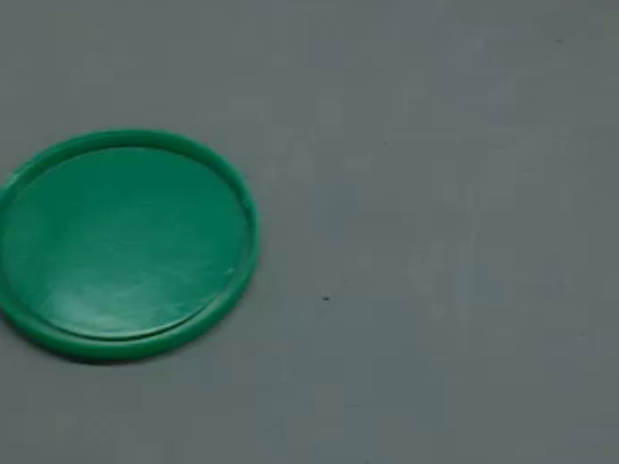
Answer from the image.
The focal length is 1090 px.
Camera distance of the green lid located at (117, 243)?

Roughly 33 cm

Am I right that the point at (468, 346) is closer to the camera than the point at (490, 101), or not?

Yes

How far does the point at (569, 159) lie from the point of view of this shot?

Roughly 36 cm

